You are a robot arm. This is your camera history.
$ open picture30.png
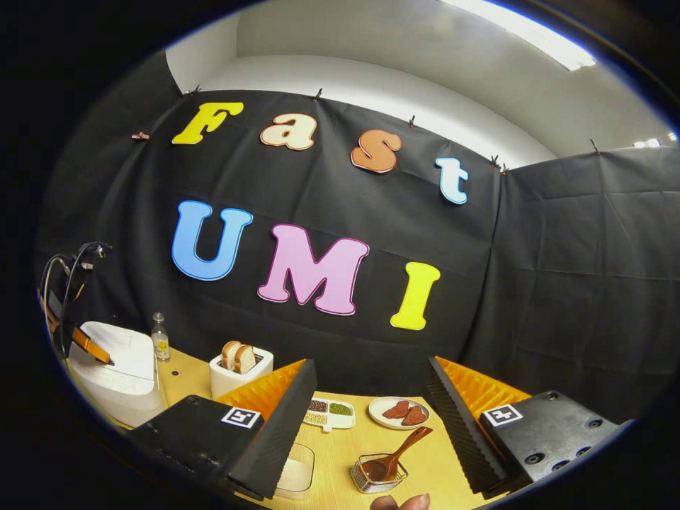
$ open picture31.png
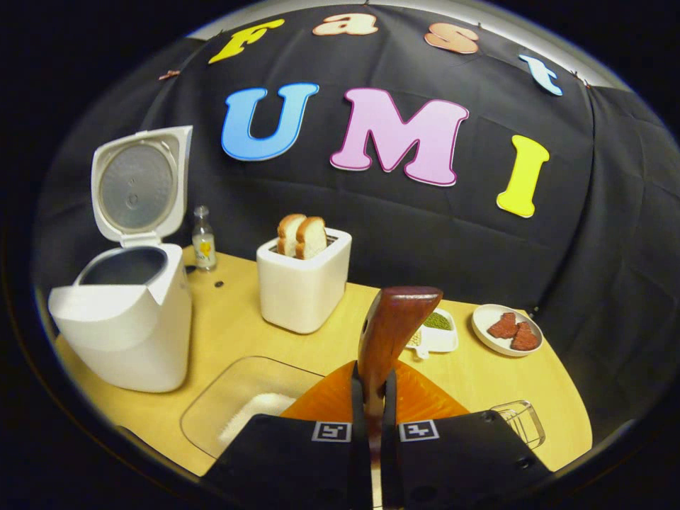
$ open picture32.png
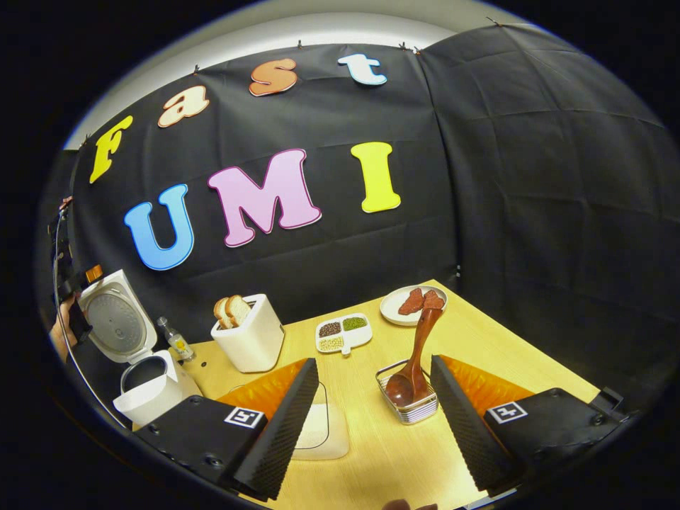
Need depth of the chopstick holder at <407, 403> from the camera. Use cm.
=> 25.3 cm
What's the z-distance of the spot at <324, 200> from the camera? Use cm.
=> 77.9 cm
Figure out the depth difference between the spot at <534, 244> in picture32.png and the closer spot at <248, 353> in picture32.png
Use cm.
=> 12.1 cm
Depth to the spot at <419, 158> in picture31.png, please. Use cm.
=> 54.2 cm
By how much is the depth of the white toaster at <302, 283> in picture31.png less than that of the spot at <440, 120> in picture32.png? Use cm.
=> 45.2 cm
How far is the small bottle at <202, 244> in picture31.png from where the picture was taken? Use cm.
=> 52.8 cm
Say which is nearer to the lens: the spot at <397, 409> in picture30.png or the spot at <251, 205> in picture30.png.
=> The spot at <397, 409> in picture30.png
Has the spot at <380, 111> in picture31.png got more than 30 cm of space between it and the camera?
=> Yes
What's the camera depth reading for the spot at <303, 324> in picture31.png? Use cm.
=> 38.5 cm
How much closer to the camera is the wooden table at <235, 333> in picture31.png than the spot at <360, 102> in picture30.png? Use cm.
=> 58.9 cm
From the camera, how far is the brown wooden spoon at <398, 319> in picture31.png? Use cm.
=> 8.9 cm
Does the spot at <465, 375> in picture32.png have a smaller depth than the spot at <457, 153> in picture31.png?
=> Yes
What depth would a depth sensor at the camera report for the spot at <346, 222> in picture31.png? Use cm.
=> 64.9 cm
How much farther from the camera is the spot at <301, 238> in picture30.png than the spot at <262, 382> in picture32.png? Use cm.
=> 70.2 cm
